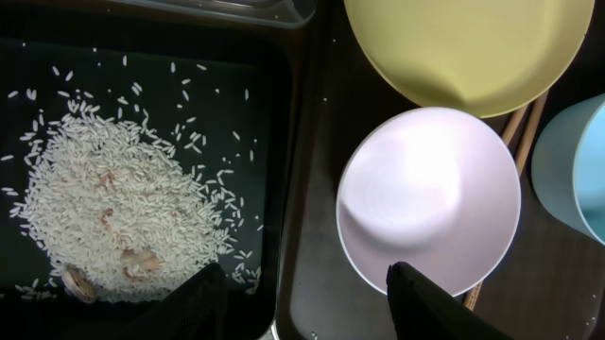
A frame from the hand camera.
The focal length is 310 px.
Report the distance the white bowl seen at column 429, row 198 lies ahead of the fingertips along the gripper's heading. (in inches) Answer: To be level with the white bowl seen at column 429, row 198, the gripper must still advance 5.0 inches.
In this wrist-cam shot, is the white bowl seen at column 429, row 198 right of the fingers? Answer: Yes.
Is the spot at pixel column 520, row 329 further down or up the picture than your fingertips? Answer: The spot at pixel column 520, row 329 is further down in the picture.
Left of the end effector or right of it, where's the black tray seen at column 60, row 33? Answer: To line up with the black tray seen at column 60, row 33, the gripper must shift left.
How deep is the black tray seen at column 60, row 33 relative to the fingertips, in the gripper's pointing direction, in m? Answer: To be level with the black tray seen at column 60, row 33, the gripper must still advance 0.131 meters.
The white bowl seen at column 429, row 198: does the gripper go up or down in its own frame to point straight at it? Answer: For pointing at the white bowl seen at column 429, row 198, the required vertical shift in gripper coordinates is down.
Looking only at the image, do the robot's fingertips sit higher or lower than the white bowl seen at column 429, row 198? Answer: In the image, the robot's fingertips appear lower than the white bowl seen at column 429, row 198.
